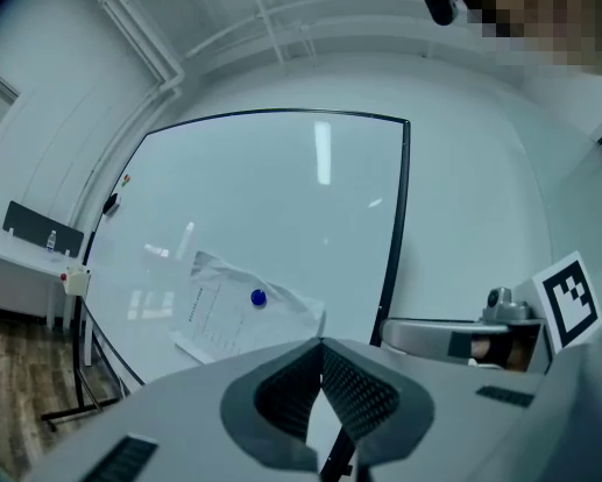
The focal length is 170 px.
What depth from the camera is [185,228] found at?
1.359ft

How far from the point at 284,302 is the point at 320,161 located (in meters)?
0.312

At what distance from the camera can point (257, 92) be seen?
1240 millimetres

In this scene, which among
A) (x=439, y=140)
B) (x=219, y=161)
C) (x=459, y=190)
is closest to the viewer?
(x=219, y=161)

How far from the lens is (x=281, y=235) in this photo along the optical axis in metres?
0.347

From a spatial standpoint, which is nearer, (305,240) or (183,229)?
(305,240)

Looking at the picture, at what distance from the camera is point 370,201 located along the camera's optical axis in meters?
0.326

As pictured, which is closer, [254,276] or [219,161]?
[254,276]

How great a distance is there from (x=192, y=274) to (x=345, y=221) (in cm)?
34.8

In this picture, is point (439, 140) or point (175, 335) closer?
point (175, 335)

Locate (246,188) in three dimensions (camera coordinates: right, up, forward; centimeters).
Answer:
(-13.0, 12.6, 40.6)

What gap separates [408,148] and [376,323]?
388 millimetres

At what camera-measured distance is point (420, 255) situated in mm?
538

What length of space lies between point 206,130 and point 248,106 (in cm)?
92.7

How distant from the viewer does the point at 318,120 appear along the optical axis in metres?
0.429

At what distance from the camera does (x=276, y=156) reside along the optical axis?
0.416 m

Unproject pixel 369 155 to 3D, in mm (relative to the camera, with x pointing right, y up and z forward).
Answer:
(152, 197, 361)

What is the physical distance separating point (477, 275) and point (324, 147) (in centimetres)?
68.5

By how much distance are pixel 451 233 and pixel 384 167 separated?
0.447 meters

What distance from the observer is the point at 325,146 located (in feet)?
1.294

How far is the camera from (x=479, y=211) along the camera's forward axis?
521 millimetres

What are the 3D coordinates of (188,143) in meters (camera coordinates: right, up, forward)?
(-0.407, 0.348, 0.539)

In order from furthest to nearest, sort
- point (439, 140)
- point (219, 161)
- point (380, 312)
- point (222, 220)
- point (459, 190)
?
1. point (439, 140)
2. point (459, 190)
3. point (219, 161)
4. point (222, 220)
5. point (380, 312)
